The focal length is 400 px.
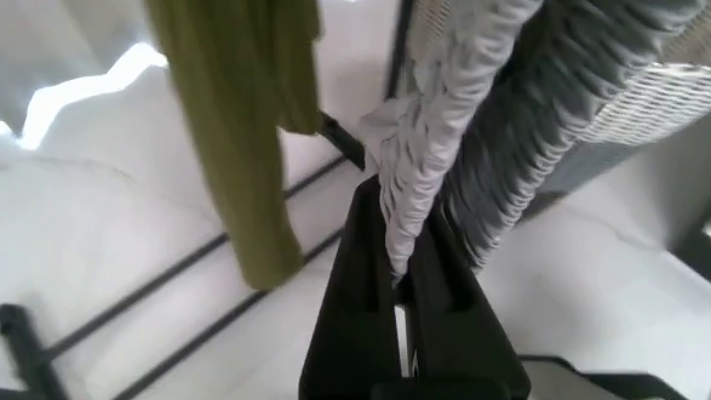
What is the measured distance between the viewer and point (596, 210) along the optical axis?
897 mm

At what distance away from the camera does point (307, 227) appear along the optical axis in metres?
0.804

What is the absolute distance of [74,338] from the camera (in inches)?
25.62

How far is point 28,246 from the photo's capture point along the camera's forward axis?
0.738 metres

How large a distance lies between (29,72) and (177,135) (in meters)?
0.340

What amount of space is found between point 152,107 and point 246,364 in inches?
25.71

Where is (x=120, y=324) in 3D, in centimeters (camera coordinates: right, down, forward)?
(-40.3, 21.4, 67.1)

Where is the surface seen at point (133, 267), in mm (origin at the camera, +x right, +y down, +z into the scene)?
(-413, 126, 730)

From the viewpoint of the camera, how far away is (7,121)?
866 mm

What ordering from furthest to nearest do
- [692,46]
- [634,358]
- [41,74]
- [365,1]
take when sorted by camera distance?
[365,1] > [41,74] > [634,358] > [692,46]

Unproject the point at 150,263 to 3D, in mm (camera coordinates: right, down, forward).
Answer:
(-383, 120, 735)

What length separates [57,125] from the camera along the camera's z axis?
35.20 inches

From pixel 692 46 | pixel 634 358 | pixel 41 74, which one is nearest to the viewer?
pixel 692 46

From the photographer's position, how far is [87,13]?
33.41 inches

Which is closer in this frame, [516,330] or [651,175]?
[516,330]

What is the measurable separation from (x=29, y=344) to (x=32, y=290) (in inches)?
4.20

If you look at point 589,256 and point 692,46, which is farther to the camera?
point 589,256

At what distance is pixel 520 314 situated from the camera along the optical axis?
0.761 meters

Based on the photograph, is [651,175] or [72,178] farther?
[651,175]

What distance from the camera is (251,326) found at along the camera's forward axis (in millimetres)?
693

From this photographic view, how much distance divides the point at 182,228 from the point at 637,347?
907 millimetres

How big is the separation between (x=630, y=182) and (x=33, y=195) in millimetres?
1336

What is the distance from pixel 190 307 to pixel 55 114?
24.10 inches
